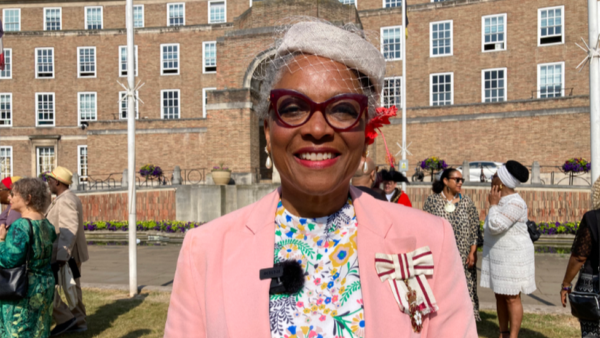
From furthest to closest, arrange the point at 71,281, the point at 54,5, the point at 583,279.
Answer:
the point at 54,5, the point at 71,281, the point at 583,279

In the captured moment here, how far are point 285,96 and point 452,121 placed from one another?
1206 inches

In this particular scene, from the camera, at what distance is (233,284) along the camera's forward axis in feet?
5.51

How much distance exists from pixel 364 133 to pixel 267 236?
23.3 inches

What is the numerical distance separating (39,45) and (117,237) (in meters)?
28.6

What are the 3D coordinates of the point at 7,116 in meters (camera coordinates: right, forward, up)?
(-25.45, 38.78, 4.60)

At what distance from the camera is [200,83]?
3819cm

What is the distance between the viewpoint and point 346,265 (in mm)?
1796

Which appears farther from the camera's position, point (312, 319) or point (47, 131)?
point (47, 131)

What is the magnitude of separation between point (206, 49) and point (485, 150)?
23.7 meters

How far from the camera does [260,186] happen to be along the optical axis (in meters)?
19.5

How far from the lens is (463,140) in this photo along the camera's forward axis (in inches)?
1187

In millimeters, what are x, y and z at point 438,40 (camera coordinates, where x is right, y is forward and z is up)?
(10449, 33719, 9727)

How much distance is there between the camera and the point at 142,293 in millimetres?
8531

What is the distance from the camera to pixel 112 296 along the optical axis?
8.38 metres

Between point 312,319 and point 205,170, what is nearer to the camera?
point 312,319

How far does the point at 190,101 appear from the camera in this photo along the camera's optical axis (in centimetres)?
3822

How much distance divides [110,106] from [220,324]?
40.4 m

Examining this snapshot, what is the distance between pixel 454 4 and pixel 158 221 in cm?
2642

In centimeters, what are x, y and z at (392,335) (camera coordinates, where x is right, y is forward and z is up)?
(33, 157, -59)

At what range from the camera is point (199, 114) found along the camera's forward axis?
38.1 meters

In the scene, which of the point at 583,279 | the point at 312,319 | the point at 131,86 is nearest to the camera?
the point at 312,319

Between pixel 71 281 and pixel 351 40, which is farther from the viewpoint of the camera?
pixel 71 281
